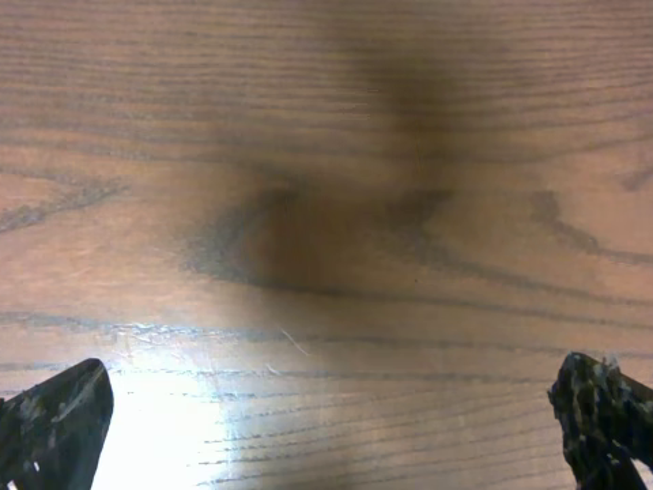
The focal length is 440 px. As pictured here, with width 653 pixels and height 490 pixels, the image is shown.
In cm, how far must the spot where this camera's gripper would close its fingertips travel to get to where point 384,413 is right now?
12.5

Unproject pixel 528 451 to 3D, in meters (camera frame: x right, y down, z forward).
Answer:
(0.098, 0.100, 0.215)

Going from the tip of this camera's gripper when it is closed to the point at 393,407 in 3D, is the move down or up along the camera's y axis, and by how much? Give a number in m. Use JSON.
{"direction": "down", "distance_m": 0.042}

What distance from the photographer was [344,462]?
0.203 meters

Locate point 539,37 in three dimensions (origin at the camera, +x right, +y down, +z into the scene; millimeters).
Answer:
(116, -113, 239)

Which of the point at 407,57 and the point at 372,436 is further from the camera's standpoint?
the point at 407,57

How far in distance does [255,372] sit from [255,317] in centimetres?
2.5

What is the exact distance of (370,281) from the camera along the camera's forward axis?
21.3cm

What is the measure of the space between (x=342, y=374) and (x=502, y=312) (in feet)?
0.282

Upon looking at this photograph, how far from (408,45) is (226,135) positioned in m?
0.105

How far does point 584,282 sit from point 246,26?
215 mm

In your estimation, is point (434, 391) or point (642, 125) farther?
point (642, 125)

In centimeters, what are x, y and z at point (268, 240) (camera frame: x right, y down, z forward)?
(-2.7, -0.2, 20.9)

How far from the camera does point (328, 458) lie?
0.203 metres

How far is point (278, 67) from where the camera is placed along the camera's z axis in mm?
218

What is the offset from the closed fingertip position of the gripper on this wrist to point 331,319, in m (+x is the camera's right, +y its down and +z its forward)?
(0.003, 0.001, 0.114)

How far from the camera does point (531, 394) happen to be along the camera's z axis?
8.58 inches

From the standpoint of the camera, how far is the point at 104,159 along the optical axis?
20.3cm

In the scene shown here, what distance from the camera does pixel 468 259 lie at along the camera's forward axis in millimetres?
221

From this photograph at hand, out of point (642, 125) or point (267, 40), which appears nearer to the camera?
point (267, 40)

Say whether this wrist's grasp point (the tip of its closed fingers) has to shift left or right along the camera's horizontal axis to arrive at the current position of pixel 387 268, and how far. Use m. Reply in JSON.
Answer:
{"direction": "right", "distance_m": 0.030}

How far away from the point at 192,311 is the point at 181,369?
2.6cm

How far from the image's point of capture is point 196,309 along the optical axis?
0.202 metres

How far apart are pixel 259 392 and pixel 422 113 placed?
15.8 cm

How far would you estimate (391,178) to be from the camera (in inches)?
8.65
